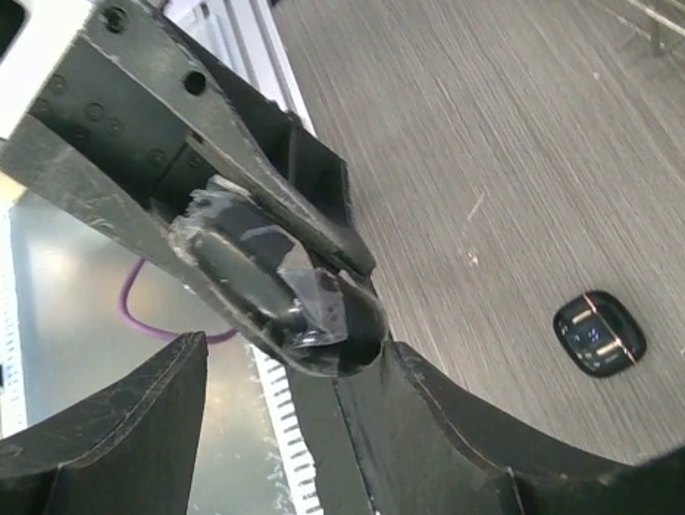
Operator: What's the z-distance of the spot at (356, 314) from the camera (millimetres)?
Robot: roughly 139 millimetres
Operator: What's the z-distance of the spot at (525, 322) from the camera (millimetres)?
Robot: roughly 411 millimetres
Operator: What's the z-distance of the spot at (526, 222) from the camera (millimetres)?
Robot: roughly 428 millimetres
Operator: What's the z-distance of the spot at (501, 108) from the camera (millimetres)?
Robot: roughly 461 millimetres
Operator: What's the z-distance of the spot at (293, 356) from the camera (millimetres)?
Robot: roughly 138 millimetres
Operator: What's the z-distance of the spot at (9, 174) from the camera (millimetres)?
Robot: roughly 181 millimetres
